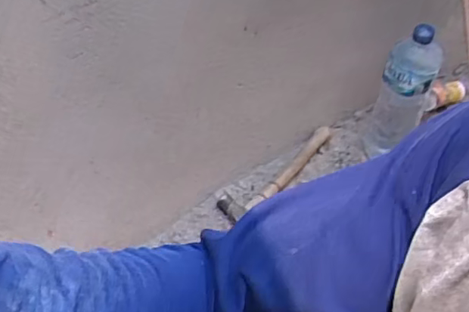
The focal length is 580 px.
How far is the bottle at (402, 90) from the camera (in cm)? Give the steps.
Edge pixels: (425, 23), (377, 156)
Real span ≈ 25.6 cm
Span in pixels = √((425 − 377)² + (156 − 23)²) = 141 px
Distance from the camera = focal length × real span / span in pixels = 580 × 25.6 / 141 = 105.3 cm
